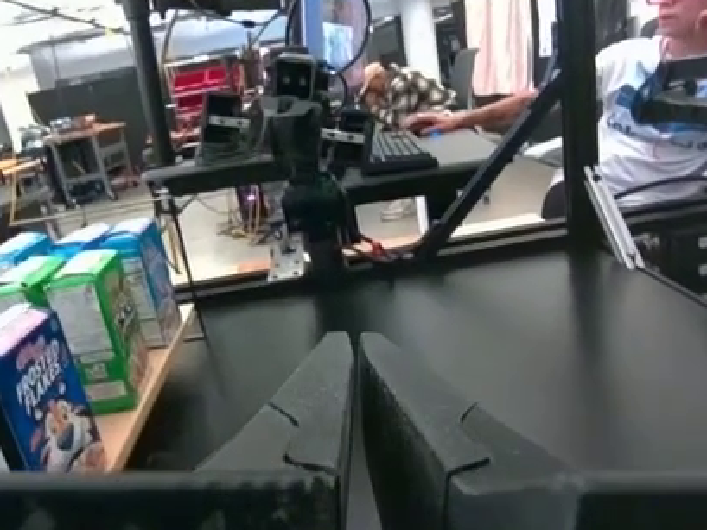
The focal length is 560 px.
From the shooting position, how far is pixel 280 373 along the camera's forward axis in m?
0.56

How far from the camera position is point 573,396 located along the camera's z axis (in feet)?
1.50

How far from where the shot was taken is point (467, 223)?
0.88 metres

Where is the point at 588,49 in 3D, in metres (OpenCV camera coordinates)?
(0.288, -0.267, 0.712)

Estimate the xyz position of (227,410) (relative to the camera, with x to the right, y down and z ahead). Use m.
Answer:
(-0.117, 0.134, 0.509)

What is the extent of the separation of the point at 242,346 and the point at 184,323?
0.232ft

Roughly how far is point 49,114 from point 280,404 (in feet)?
16.71

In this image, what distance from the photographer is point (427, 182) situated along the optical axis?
4.113 feet

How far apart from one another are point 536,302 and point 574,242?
0.653 feet

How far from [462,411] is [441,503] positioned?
1.4 cm

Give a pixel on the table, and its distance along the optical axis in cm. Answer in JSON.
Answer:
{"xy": [472, 339], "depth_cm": 57.0}

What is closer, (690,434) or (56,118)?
(690,434)

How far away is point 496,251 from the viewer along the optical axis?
79.4 cm

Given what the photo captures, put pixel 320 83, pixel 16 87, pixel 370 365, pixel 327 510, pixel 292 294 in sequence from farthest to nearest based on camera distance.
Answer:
pixel 16 87
pixel 292 294
pixel 320 83
pixel 370 365
pixel 327 510

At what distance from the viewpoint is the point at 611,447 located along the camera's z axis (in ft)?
1.30

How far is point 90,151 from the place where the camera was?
4.43m

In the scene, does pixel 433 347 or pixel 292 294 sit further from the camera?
pixel 292 294

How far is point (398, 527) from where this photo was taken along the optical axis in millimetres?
78
